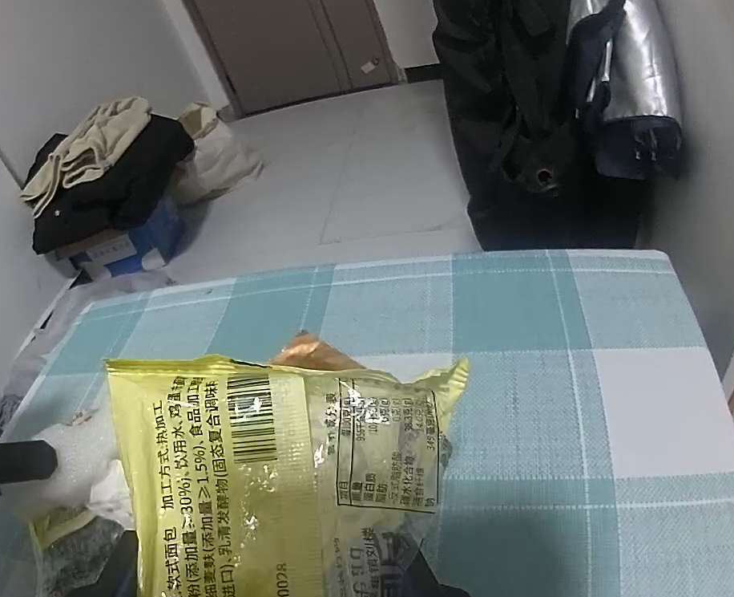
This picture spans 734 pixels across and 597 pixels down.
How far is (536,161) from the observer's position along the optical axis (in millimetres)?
340

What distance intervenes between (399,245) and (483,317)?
84.0cm

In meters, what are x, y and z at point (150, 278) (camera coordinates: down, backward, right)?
(-0.058, -1.024, -0.471)

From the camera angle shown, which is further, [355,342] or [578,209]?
[578,209]

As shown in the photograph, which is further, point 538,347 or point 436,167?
point 436,167

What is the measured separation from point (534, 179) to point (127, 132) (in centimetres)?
105.8

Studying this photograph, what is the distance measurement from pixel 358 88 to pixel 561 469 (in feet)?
6.78

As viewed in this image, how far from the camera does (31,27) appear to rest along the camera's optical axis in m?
1.11

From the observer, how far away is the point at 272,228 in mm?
1238

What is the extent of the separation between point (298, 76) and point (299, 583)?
214.3 cm

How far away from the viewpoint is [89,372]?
25.9cm

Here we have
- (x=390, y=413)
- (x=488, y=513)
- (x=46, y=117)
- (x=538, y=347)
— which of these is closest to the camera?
(x=390, y=413)

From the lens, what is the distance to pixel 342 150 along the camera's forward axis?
1503 millimetres

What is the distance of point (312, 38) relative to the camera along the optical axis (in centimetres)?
185.1

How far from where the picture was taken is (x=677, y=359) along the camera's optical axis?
20.2 centimetres

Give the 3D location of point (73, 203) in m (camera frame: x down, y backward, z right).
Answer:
(-0.248, -0.984, -0.648)

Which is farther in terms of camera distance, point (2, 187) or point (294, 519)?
point (2, 187)

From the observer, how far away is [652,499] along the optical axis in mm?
158

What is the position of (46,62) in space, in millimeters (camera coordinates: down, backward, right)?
(-793, -1182, -906)

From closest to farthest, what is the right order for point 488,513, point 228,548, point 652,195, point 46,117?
point 228,548
point 488,513
point 652,195
point 46,117

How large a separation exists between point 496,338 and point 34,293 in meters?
1.20

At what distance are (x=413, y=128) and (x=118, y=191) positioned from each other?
0.94m

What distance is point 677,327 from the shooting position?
0.704 ft
